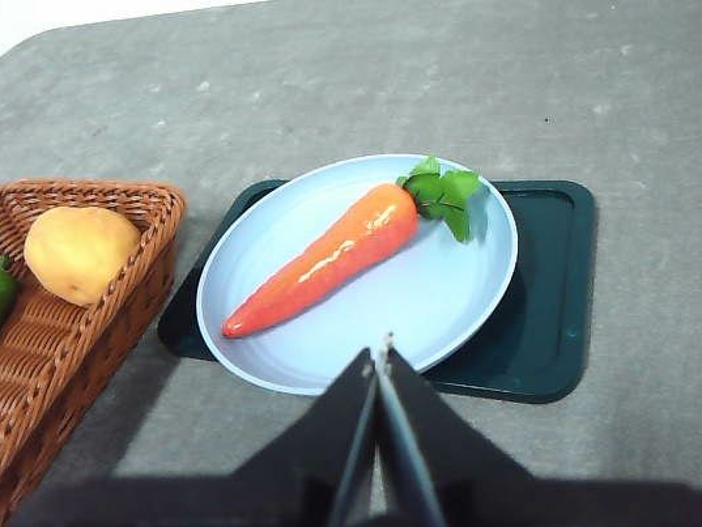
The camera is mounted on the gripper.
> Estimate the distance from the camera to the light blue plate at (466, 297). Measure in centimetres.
approximately 34.2 centimeters
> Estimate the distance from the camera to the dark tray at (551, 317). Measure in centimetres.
approximately 32.2 centimeters
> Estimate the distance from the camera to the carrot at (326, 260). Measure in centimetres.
approximately 36.0 centimeters
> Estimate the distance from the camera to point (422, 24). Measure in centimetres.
approximately 61.1 centimeters
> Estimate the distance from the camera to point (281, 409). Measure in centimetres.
approximately 33.7 centimeters
